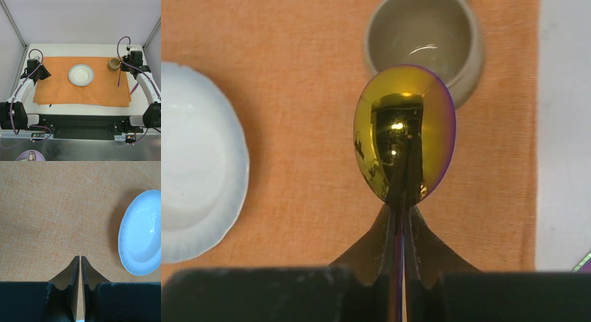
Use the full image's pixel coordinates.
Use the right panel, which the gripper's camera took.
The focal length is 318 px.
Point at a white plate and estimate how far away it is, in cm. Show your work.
Location: (179, 161)
Edges: (196, 71), (196, 256)
Apparent size = 256 − 71 = 185 px
Real size ≈ 18.7 cm
Depth = focal length × real size ÷ apparent size = 318 × 18.7 ÷ 185 = 32.1 cm
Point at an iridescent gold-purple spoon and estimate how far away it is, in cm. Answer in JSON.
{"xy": [404, 129], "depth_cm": 12.5}
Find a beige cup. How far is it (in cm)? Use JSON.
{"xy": [425, 36], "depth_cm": 28.9}
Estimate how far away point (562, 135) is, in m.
0.30
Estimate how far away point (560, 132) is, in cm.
29.9
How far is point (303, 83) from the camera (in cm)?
33.5
